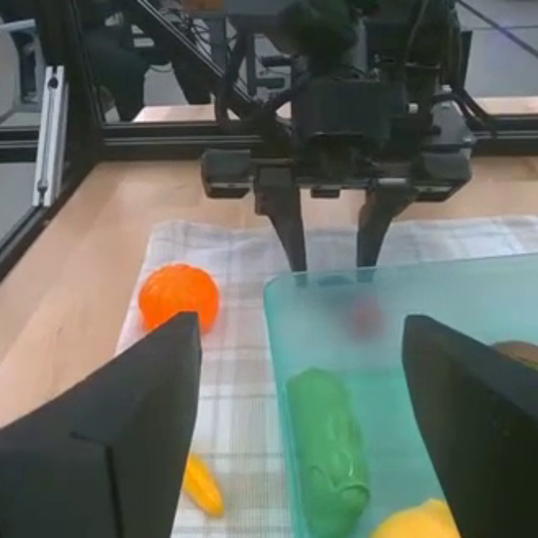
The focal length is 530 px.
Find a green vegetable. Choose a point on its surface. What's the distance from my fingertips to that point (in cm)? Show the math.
Where the fingertips would meet: pixel (299, 350), depth ≈ 10.9 cm
Green vegetable: pixel (327, 435), depth ≈ 24.7 cm
Forward = object depth - fingertip depth = 24.7 - 10.9 = 13.8 cm
Right of the fingertips ≈ 2.7 cm
Down from the fingertips ≈ 6.4 cm
Distance = √(forward² + right² + down²) = √(13.8² + 2.7² + 6.4²) = 15.4 cm
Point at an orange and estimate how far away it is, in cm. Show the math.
Position in the image: (179, 288)
Edges: (139, 295), (217, 299)
Size in the image = √((217 - 139)² + (299 - 295)²) = 78 px
True size ≈ 5.0 cm
Depth = focal length × true size / size in the image = 530 × 5.0 / 78 = 34.0 cm
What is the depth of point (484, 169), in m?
0.536
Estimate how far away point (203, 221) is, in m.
0.486
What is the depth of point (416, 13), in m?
0.401
